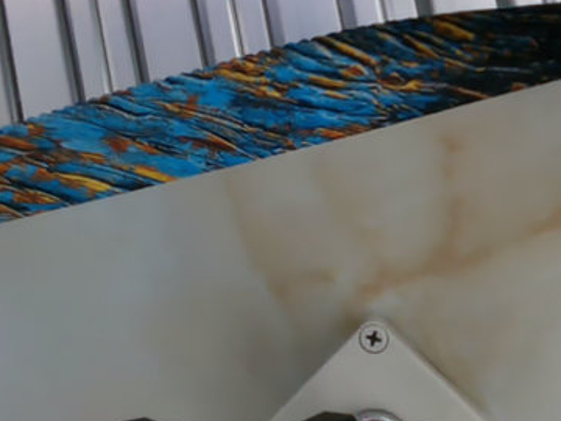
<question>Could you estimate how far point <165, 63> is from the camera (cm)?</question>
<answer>40.9</answer>
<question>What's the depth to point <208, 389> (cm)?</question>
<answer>38.3</answer>
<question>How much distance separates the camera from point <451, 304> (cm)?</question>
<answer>37.1</answer>
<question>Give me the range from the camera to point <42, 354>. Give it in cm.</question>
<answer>39.8</answer>
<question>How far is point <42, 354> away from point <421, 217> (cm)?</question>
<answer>22.7</answer>
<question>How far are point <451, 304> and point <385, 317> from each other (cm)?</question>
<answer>3.4</answer>
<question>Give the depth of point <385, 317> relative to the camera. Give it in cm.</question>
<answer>37.5</answer>
